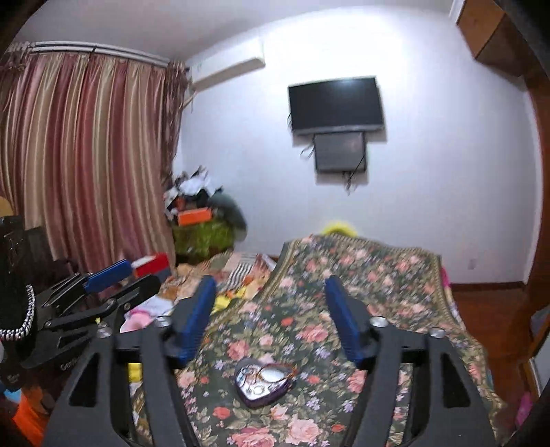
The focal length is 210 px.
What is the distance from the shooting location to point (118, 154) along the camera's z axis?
4.865 feet

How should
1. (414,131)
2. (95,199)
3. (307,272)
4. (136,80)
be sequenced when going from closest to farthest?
(307,272) → (414,131) → (95,199) → (136,80)

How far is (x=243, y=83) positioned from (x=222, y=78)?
10.82 inches

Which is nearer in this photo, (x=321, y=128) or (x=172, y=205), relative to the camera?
(x=321, y=128)

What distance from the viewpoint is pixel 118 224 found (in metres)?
1.52

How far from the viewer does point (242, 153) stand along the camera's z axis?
187.6 cm

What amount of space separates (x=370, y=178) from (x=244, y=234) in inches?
49.61

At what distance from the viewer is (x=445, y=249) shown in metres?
1.26

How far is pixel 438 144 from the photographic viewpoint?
3.641ft

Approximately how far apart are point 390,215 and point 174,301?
1.54 metres

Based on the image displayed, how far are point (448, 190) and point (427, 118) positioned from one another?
1.859ft

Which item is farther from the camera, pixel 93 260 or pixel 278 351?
pixel 93 260

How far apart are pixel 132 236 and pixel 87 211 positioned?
0.50 metres

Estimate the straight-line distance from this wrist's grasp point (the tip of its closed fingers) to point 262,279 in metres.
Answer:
0.81

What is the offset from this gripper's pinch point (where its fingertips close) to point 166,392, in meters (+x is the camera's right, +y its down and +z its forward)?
(-0.032, 0.014, -0.084)

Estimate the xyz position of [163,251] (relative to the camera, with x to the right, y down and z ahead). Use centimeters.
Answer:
(-97.2, 22.3, 180.8)

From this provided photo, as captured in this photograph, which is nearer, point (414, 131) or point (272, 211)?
point (414, 131)

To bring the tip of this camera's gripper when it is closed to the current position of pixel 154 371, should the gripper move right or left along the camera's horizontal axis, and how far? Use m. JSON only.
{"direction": "left", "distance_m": 0.039}

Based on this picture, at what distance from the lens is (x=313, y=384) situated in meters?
0.31

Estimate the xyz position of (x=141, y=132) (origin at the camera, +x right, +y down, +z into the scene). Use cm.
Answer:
(-122.0, -91.7, 164.0)

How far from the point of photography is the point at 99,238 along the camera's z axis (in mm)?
1328

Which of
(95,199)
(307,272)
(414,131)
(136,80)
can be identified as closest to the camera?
(307,272)

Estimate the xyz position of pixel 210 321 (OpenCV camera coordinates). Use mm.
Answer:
(-152, 250, 513)

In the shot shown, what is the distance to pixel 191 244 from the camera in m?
1.77

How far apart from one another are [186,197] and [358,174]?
1.44 metres

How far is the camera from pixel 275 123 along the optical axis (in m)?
1.67

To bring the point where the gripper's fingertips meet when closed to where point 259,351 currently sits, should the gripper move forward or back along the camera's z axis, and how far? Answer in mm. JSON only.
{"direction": "forward", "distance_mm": 269}
